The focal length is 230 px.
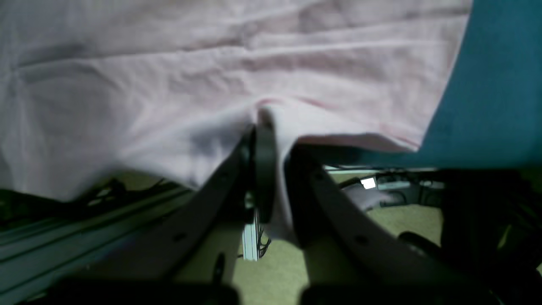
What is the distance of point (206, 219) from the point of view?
0.06 m

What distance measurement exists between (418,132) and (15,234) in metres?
0.35

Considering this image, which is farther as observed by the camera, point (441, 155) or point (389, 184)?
point (389, 184)

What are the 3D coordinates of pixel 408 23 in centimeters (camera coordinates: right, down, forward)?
(8.0, -7.5, 13.4)

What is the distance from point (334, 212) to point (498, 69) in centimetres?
13.6

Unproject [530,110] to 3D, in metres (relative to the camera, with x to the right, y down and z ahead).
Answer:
(0.141, -0.023, 0.123)

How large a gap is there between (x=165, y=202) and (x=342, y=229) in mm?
376

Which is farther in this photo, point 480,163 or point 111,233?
point 111,233

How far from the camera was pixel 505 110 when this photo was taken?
12.7 cm

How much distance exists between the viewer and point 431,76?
13.3 cm

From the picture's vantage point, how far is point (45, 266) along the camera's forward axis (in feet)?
0.73

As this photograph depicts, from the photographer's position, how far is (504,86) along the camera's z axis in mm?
125

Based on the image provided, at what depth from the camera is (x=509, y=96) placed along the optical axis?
12.5cm

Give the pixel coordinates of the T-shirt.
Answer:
(211, 76)

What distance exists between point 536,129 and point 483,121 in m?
0.03

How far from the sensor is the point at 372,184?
2.639 ft

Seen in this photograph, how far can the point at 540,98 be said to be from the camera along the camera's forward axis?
0.12 meters

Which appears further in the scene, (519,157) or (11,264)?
(11,264)
